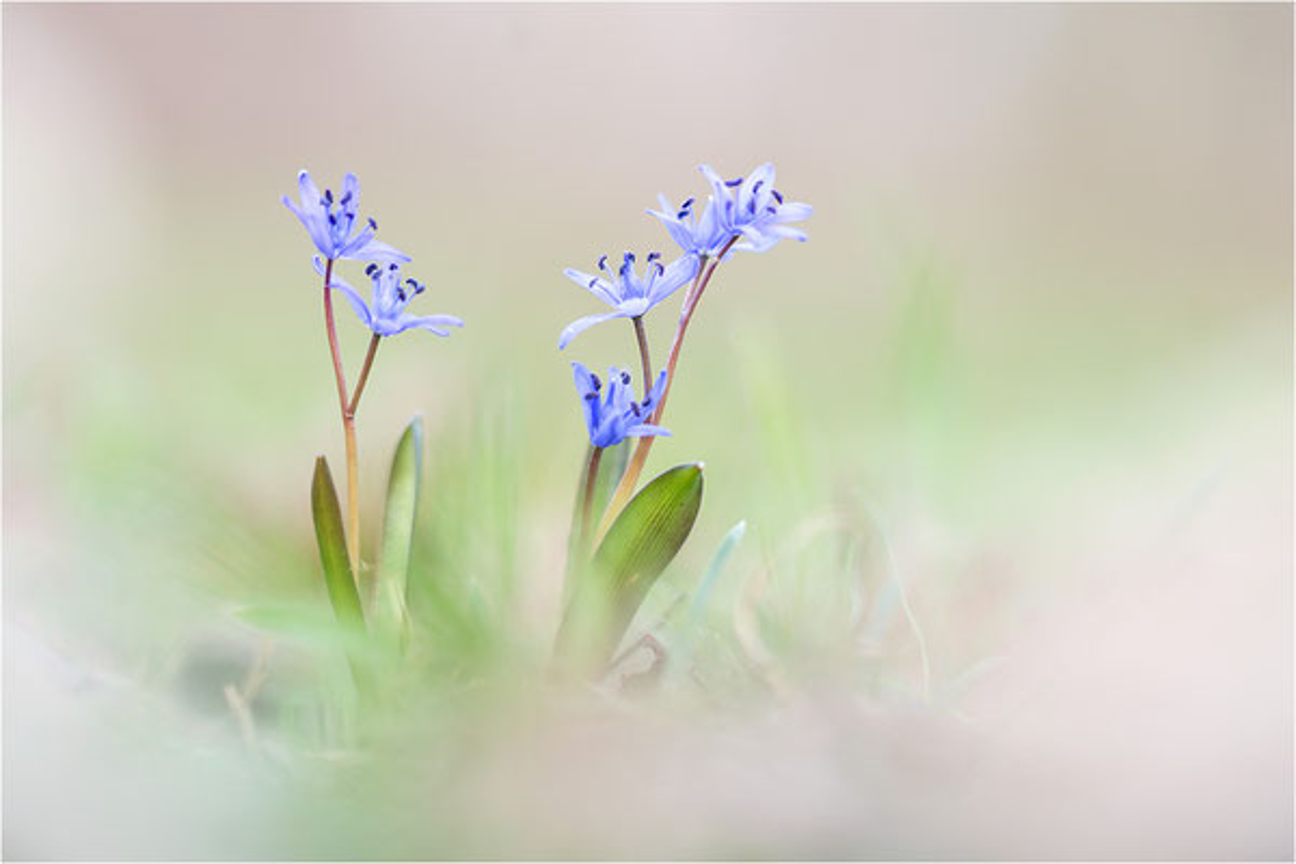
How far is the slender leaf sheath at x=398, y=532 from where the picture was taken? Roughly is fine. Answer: 391 mm
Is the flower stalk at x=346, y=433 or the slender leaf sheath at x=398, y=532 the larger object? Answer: the flower stalk
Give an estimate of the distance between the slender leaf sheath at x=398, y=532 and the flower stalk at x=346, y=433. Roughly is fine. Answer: 28 mm
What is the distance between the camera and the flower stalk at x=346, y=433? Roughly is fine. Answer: 379 mm
